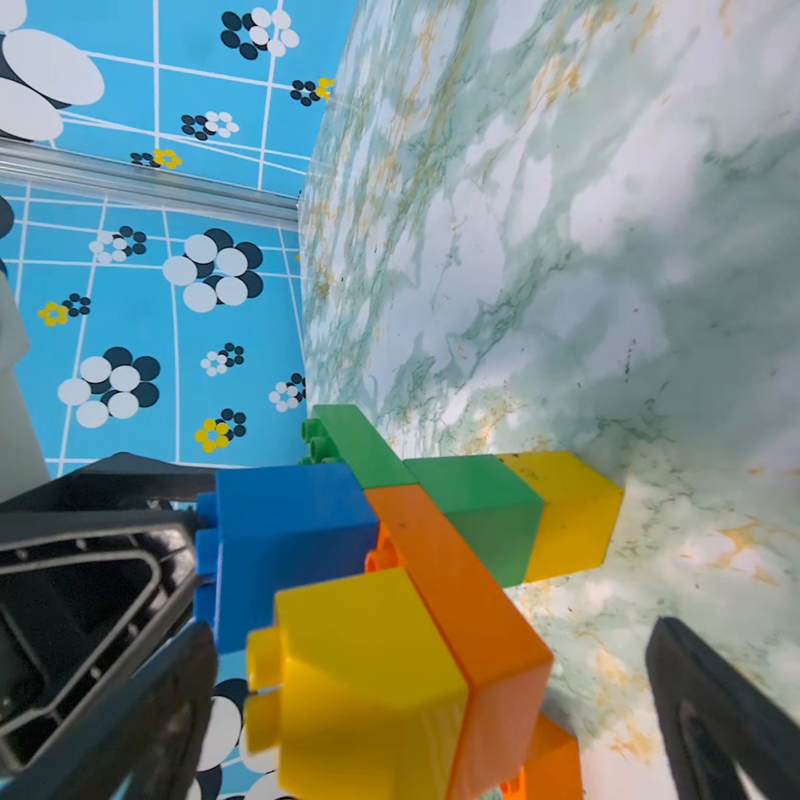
Find the gripper displacement, left-right and up-down in the camera view, that aligns it with the orange brick near (454,575). (in inches)
Answer:
right by 0.3 inches; up by 0.3 inches
How much approach distance remains between the fingertips and the orange brick near (454,575), in inches?
Answer:
0.4 inches
how much do we translate the arm in the plane at right angles to the fingers to target the yellow brick near (357,644)
(in inches)
Answer:
left by 0.5 inches; up by 0.5 inches
